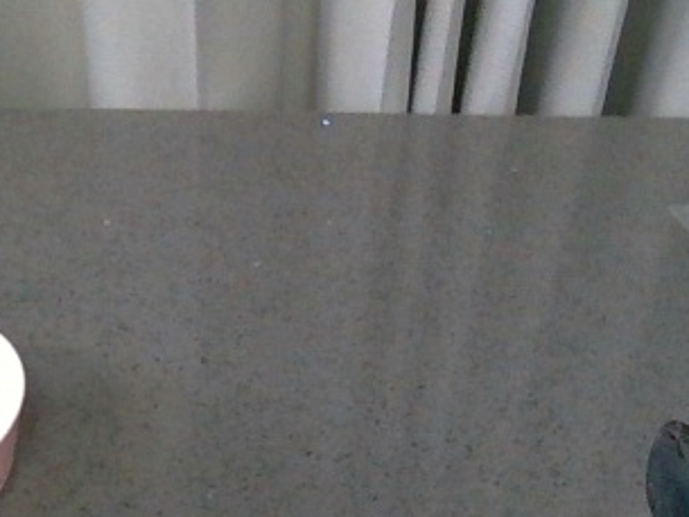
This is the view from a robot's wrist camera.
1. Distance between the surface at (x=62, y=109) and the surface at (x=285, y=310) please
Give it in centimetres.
Approximately 34.4cm
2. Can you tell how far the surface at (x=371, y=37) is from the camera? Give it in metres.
Approximately 0.693m
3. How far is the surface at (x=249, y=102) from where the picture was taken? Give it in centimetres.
Approximately 73.5cm
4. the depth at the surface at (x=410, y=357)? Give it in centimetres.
Approximately 48.7cm
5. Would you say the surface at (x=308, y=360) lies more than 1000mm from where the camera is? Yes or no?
No
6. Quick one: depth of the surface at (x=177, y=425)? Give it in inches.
Approximately 16.8in
